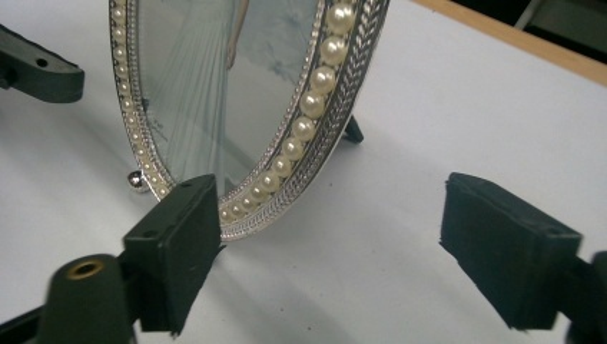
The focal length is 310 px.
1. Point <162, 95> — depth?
~13.9 centimetres
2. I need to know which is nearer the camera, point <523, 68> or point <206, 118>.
point <206, 118>
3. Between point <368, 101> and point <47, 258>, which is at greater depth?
point <368, 101>
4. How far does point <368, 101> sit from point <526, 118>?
~12.9 centimetres
